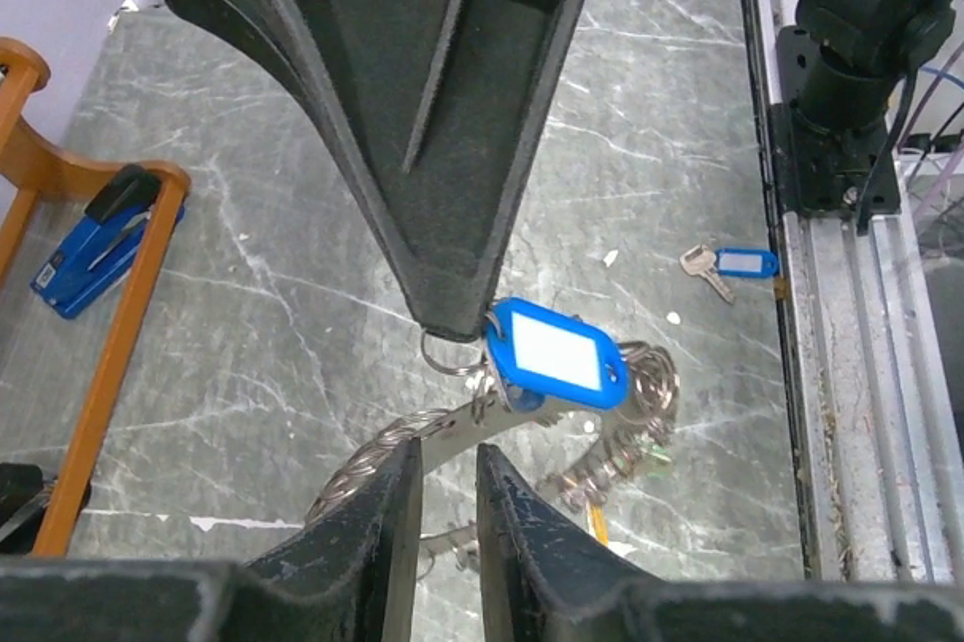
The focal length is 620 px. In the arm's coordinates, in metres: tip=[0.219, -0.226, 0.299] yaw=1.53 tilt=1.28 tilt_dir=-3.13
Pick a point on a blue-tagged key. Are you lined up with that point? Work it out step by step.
Blue-tagged key: at (548, 353)
Going straight down, the gripper lands at: (545, 581)
Offset right in the picture ≈ 0.023 m
Offset up in the picture ≈ 0.020 m
Picture right, in the arm's axes = (cos(yaw), sin(yaw)) = (cos(1.53), sin(1.53)) = (0.041, 0.999)
Picture up, in the arm's axes = (-sin(yaw), cos(yaw)) = (-0.999, 0.041)
Move = offset right × picture right + offset up × picture up = 0.023 × (0.041, 0.999) + 0.020 × (-0.999, 0.041) = (-0.019, 0.024) m
Goal = tip + move = (0.219, -0.226) + (-0.019, 0.024) = (0.200, -0.202) m
Length of the move = √((-0.019)² + 0.024²) = 0.031 m
Lined up (within 0.02 m)? 0.031 ≥ 0.02, so no
